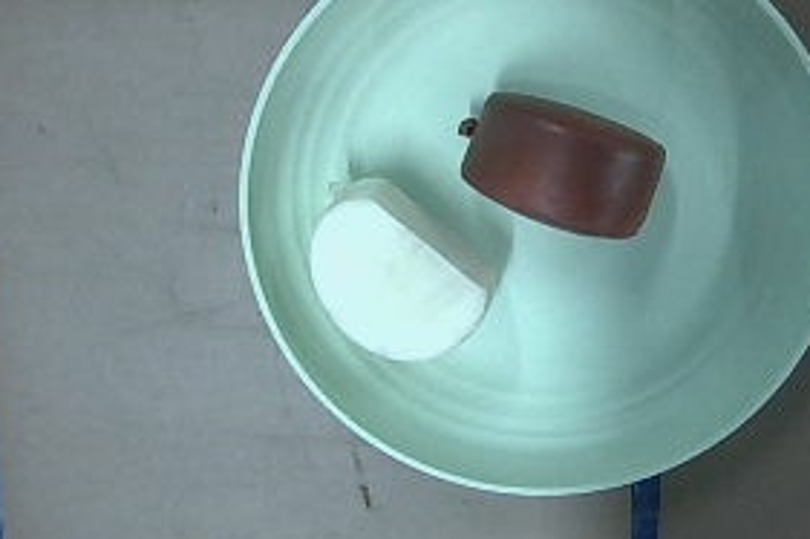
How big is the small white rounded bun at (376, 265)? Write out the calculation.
True size ≈ 6.1 cm
Endpoints: (320, 218), (463, 338)
Size in the image = √((463 − 320)² + (338 − 218)²) = 187 px
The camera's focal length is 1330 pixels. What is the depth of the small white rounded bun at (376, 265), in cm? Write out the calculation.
Distance from the camera = focal length × true size / size in the image = 1330 × 6.1 / 187 = 43.4 cm
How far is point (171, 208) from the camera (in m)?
0.47
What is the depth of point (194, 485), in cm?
49.1
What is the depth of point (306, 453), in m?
0.49
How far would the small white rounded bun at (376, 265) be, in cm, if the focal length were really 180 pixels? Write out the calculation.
Distance from the camera = focal length × true size / size in the image = 180 × 6.1 / 187 = 5.9 cm
